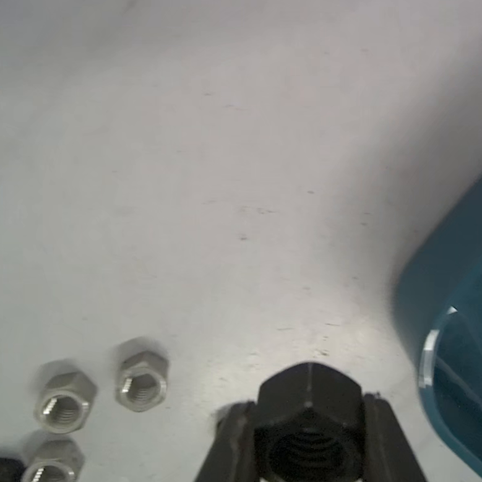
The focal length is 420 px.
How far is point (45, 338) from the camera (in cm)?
20.9
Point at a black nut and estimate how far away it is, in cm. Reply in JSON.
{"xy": [310, 400], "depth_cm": 8.1}
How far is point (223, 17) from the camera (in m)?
0.20
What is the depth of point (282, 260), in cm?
22.4
